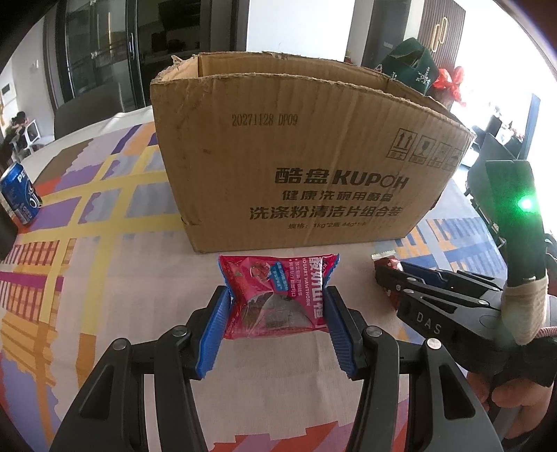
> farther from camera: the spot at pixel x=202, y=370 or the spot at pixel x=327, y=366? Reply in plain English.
The more distant is the spot at pixel x=327, y=366.
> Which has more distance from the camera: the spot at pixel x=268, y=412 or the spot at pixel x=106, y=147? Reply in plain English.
It would be the spot at pixel x=106, y=147.
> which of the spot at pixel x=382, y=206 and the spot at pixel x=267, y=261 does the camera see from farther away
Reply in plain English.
The spot at pixel x=382, y=206 is more distant.
